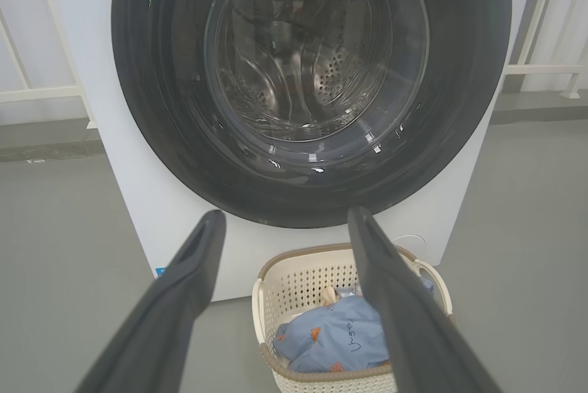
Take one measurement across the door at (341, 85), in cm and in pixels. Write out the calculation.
Actual size ≈ 46.3 cm
Edges: (121, 85), (496, 85)
Size in pixels = 496 − 121 = 375 px
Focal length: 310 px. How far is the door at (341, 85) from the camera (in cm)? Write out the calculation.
Depth = focal length × actual size / size in pixels = 310 × 46.3 / 375 = 38.3 cm
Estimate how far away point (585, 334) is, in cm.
53.4
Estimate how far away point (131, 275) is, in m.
0.67
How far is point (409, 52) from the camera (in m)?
0.42
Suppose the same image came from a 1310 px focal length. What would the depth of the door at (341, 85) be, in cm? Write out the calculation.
Depth = focal length × actual size / size in pixels = 1310 × 46.3 / 375 = 161.7 cm
